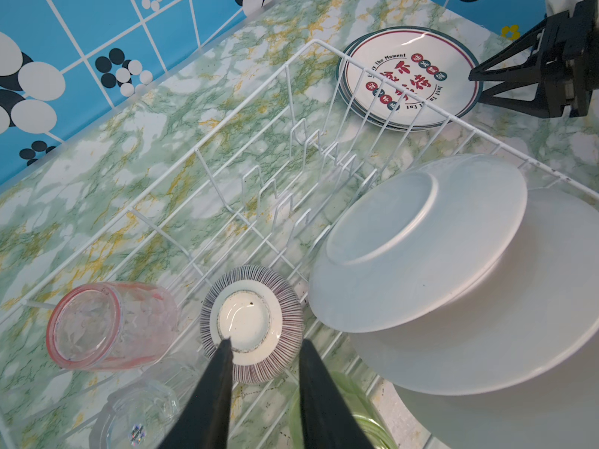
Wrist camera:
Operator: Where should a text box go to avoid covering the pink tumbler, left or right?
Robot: right
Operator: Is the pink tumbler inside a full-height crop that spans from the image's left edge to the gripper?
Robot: yes
